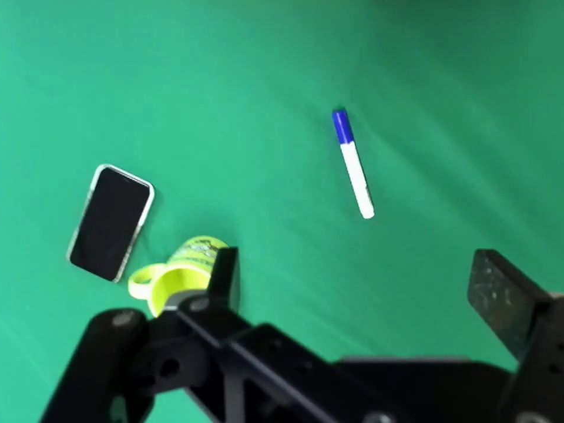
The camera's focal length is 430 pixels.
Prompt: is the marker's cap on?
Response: Yes, it's on.

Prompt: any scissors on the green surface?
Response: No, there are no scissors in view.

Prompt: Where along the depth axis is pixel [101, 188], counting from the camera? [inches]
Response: 21 inches

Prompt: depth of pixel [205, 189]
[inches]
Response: 21 inches

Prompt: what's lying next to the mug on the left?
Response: A phone with a dark screen is lying next to the mug.

